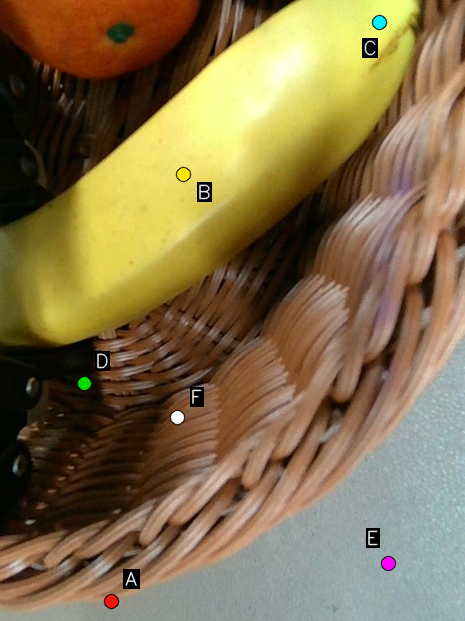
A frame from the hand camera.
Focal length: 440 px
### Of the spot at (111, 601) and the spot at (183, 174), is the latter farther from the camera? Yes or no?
no

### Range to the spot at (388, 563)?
5.0 in

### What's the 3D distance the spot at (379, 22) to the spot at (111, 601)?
7.5 in

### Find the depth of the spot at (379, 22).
3.2 in

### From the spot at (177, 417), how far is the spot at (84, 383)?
2.0 in

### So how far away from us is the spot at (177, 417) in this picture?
4.6 in

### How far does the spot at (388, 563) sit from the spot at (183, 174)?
4.8 in

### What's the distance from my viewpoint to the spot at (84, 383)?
5.9 in

